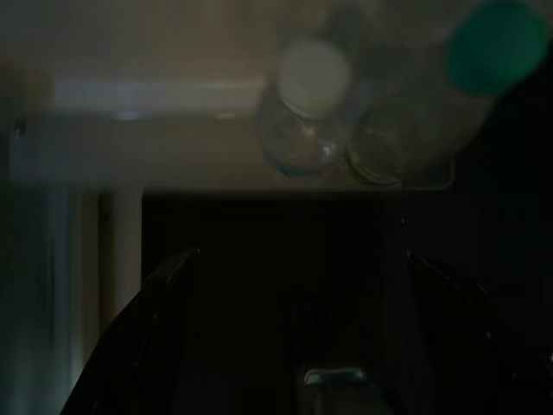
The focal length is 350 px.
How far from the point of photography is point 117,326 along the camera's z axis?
73mm

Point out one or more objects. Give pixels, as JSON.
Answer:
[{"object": "green-capped bottle", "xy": [493, 47]}, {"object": "white-capped bottle", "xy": [313, 78]}]
